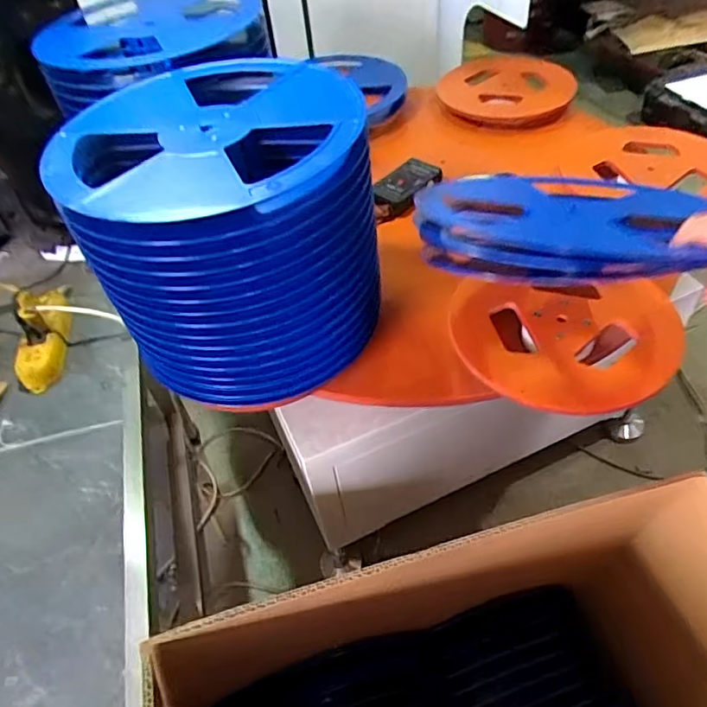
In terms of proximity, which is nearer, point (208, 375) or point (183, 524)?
point (208, 375)

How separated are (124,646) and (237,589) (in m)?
0.477

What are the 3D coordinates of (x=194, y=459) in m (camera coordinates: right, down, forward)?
(-0.326, 0.218, 1.139)

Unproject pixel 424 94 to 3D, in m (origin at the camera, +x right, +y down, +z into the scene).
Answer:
(0.149, -0.539, 1.154)

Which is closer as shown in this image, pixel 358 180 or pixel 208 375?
pixel 358 180

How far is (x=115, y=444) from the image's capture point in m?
0.736

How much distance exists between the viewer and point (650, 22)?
204.4 cm

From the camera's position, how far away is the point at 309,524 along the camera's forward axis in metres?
1.062

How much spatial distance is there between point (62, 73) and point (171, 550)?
0.815 metres

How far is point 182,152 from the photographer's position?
0.534m

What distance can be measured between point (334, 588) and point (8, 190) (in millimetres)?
1682

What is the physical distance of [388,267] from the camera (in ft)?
2.564

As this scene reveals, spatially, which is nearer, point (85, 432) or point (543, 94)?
point (85, 432)

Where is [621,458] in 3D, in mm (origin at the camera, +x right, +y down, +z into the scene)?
(550, 215, 1135)

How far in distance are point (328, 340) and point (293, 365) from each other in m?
0.047

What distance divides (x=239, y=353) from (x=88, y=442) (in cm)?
30.2

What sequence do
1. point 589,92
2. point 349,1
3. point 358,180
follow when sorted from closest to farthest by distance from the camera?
point 358,180 → point 349,1 → point 589,92

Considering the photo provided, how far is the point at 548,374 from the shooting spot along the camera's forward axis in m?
0.620

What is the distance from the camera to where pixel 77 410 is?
2.567 feet

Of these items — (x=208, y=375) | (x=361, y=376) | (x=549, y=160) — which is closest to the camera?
(x=208, y=375)

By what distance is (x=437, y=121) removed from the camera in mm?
1046

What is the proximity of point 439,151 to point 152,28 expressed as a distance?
1.668ft

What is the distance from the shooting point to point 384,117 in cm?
109.9
